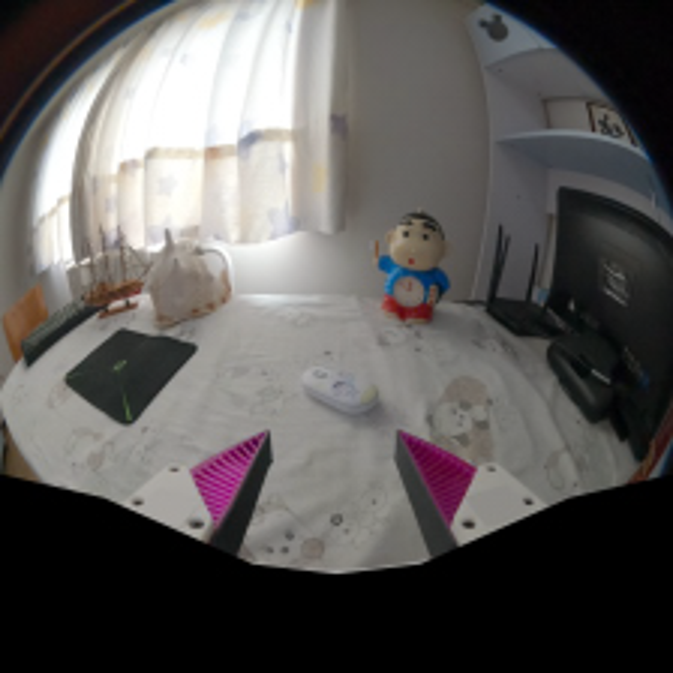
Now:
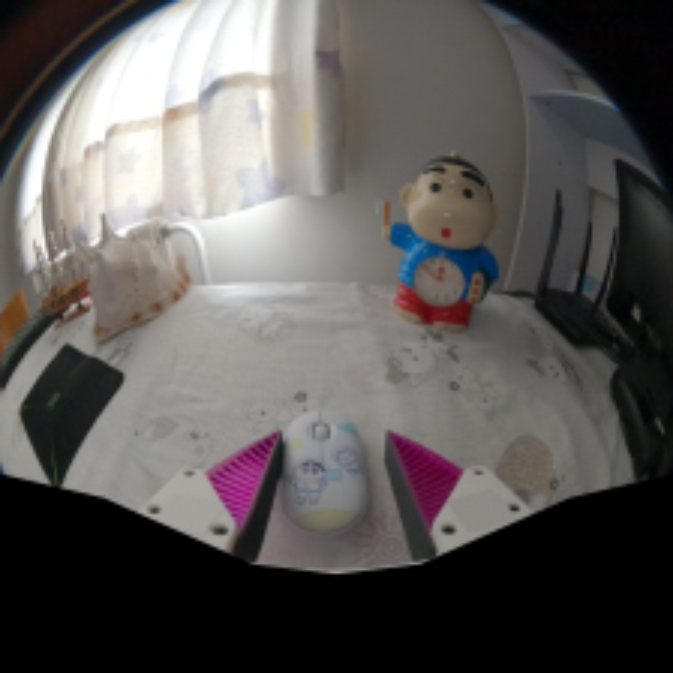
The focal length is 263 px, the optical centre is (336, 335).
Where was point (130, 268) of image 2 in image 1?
[195, 274]
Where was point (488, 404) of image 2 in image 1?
[440, 359]
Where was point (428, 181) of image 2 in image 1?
[402, 230]
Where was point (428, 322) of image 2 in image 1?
[402, 318]
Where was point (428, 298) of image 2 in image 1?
[402, 302]
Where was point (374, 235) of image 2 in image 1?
[366, 263]
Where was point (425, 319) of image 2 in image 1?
[400, 317]
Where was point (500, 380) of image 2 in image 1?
[449, 349]
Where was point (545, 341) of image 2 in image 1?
[490, 331]
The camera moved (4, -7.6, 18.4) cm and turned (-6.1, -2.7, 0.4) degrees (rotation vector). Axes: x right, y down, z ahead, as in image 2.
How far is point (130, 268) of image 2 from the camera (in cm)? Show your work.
Same point in image 1: (195, 274)
Lens distortion: too large to triangulate
Depth by eye ≈ 29.6 cm
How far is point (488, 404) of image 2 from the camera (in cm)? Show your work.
Same point in image 1: (440, 359)
Lens distortion: too large to triangulate
Depth by eye ≈ 23.1 cm
